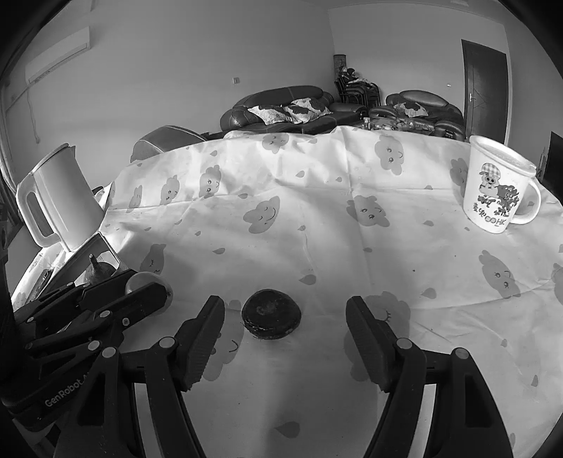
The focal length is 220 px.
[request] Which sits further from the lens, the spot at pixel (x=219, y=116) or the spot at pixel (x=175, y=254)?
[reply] spot at pixel (x=219, y=116)
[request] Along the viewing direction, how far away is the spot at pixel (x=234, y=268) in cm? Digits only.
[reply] 19.9
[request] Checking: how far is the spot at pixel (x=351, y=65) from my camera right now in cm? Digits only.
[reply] 305.8
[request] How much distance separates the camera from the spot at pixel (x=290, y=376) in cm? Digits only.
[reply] 11.9
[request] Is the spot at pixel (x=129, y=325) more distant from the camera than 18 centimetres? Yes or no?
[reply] No
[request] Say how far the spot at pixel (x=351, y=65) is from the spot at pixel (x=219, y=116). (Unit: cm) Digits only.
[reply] 300.4
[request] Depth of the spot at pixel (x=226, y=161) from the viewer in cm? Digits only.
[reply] 32.9
